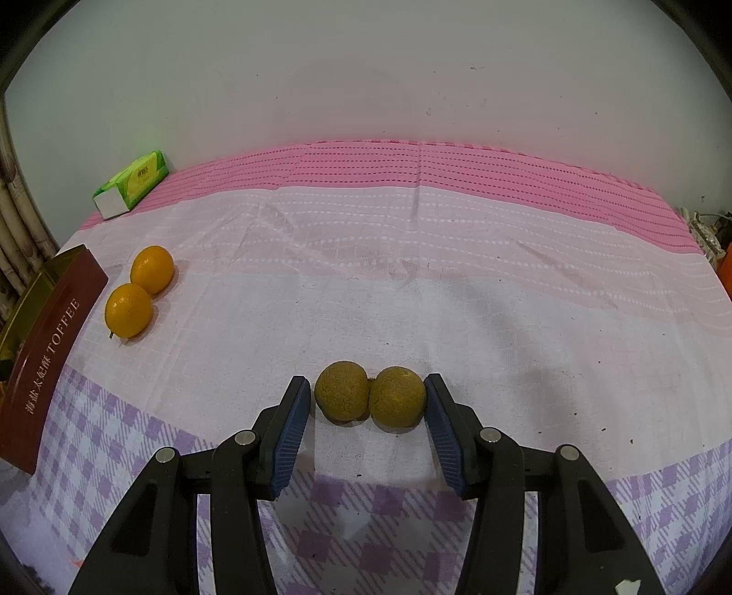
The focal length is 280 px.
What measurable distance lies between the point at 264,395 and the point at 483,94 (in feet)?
1.33

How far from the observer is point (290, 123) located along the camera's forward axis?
1.103 ft

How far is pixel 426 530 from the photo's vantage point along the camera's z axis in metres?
0.08

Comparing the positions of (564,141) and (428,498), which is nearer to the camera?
(428,498)

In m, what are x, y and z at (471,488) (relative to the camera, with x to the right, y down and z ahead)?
(0.029, 0.047, 0.061)

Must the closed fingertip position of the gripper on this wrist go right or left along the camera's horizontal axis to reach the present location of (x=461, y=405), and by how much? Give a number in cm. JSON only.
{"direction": "right", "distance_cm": 3.4}

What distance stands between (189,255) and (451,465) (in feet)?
0.80

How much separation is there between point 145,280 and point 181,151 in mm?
374

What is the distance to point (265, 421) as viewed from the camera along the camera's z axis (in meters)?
0.08

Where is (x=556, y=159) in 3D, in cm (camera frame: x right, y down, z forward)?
(28.2, -22.1, 29.8)

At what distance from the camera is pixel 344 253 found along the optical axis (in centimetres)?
18.9

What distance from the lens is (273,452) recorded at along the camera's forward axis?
0.228ft

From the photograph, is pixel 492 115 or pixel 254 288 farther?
pixel 492 115

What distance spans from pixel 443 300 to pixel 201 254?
0.639 ft

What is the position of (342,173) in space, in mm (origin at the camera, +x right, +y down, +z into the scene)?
(-23, -148, 279)

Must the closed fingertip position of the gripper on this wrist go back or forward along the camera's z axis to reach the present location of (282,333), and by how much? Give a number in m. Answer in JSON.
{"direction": "forward", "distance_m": 0.021}

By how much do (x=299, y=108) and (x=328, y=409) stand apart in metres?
0.40

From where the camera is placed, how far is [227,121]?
1.087 ft

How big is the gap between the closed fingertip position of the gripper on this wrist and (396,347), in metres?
0.03

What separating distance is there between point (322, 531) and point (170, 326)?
157mm

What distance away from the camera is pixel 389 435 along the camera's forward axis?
0.11 metres

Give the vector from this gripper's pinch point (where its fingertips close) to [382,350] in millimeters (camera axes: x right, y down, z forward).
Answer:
(8, -17, 10)

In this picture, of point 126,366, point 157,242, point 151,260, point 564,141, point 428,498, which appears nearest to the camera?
point 428,498

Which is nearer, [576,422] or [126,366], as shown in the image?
[576,422]

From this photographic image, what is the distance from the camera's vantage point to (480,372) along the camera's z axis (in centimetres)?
12.6

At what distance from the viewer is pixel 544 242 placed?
0.19 meters

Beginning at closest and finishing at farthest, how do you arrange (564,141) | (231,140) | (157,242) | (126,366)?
(126,366), (157,242), (564,141), (231,140)
